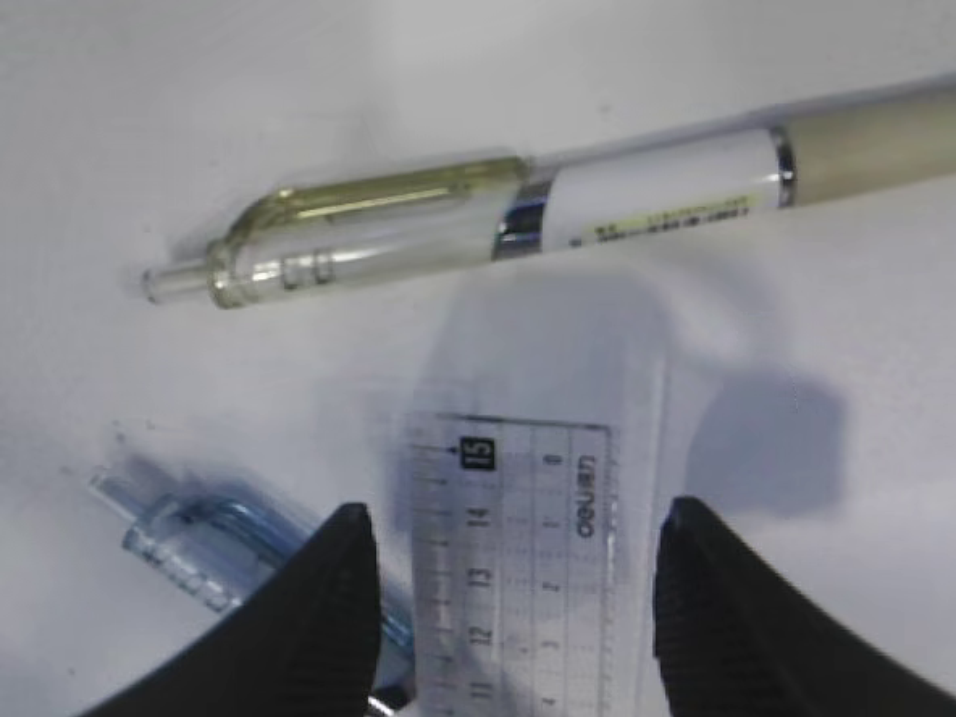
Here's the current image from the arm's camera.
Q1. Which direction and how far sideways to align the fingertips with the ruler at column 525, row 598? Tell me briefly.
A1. Around 0.2 centimeters right.

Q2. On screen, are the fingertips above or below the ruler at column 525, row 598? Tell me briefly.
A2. In the image, the fingertips are above the ruler at column 525, row 598.

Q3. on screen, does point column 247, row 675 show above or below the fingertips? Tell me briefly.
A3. In the picture, point column 247, row 675 is below the fingertips.

